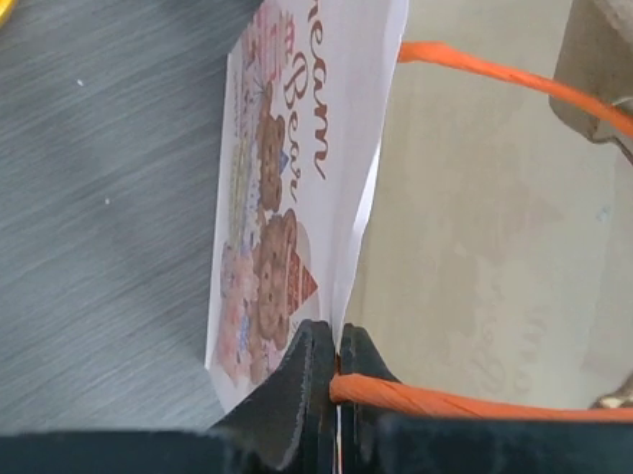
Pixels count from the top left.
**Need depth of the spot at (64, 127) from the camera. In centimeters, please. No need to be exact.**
35 cm

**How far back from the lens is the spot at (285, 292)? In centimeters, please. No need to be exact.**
18 cm

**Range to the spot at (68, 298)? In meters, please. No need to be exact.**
0.36 m

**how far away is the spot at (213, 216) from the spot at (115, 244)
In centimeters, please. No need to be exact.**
6 cm

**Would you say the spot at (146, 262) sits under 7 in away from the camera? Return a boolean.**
false

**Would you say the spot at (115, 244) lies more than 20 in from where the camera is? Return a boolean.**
false

